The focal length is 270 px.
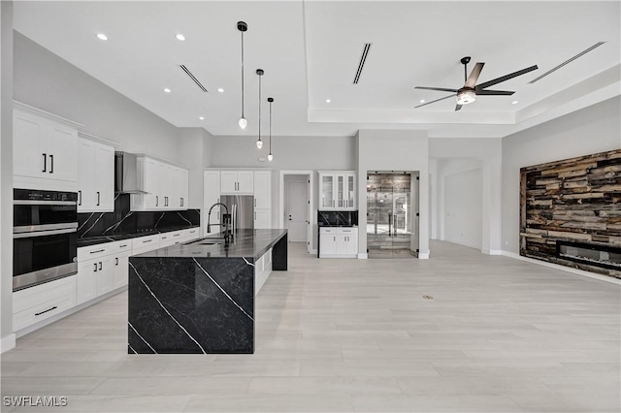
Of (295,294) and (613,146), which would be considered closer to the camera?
(295,294)

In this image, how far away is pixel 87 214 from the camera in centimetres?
421

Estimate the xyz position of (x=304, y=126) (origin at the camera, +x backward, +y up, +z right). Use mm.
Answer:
(-6727, 1989, -157)

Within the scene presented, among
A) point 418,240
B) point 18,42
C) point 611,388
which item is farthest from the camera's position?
point 418,240

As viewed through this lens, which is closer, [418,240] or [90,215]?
[90,215]

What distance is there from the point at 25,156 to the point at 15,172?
0.21 metres

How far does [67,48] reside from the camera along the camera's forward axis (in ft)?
11.3

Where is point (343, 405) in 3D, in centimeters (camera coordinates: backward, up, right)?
(-178, -131, 22)

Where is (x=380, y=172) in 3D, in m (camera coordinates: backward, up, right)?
(-7.00, 0.89, 1.82)

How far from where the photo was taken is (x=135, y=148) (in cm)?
536

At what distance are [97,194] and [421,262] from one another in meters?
6.51

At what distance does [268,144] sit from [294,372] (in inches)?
249

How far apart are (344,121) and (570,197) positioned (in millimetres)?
4893

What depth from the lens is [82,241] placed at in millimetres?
3500

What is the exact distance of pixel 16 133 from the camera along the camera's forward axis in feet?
8.47

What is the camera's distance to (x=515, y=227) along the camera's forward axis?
22.8 ft

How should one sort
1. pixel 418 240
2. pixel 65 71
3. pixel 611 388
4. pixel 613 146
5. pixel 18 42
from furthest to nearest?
pixel 418 240 → pixel 613 146 → pixel 65 71 → pixel 18 42 → pixel 611 388

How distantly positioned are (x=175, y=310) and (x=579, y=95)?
7.16 m

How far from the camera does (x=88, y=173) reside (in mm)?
3746

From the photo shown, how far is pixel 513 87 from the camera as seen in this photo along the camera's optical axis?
5.18 meters

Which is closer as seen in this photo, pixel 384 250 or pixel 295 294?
pixel 295 294

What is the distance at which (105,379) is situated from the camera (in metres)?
2.04

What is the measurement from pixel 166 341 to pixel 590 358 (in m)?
3.73
